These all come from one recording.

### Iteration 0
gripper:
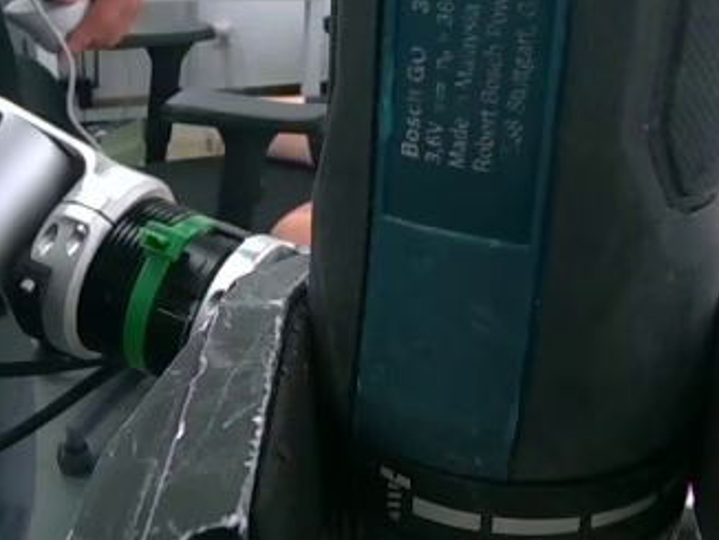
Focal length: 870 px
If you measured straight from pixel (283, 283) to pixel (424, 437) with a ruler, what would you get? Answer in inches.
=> 0.9 inches

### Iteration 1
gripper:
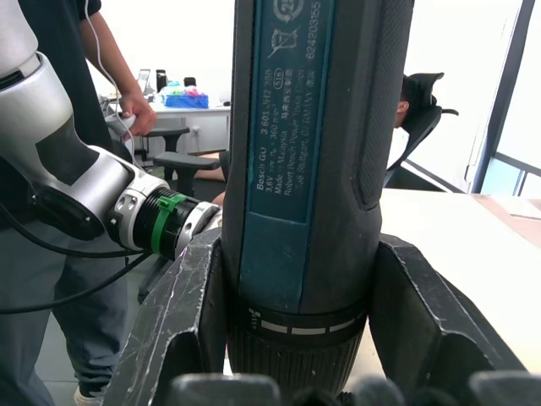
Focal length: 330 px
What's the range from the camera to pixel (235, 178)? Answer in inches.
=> 2.6 inches
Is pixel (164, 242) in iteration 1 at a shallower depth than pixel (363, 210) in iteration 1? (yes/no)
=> no
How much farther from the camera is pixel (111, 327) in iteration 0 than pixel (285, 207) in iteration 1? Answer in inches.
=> 8.3 inches
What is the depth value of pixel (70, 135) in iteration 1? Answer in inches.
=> 9.8 inches
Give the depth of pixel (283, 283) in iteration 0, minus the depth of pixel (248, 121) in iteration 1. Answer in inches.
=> 0.9 inches
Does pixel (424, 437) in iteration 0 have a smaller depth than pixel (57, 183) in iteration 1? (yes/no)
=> yes
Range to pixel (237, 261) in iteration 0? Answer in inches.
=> 10.5 inches
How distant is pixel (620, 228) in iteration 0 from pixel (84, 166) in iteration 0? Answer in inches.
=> 10.2 inches
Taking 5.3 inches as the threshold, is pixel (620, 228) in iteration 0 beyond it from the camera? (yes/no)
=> no
